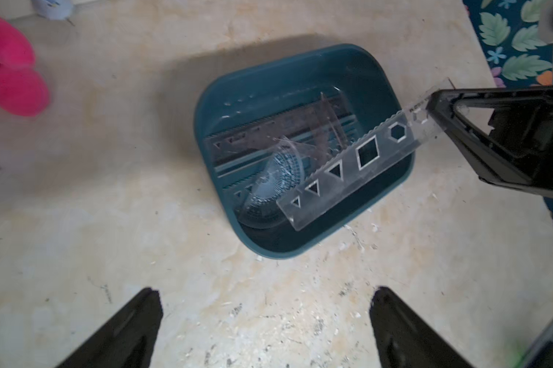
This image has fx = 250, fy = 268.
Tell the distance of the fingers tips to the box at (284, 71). Approx. 22 cm
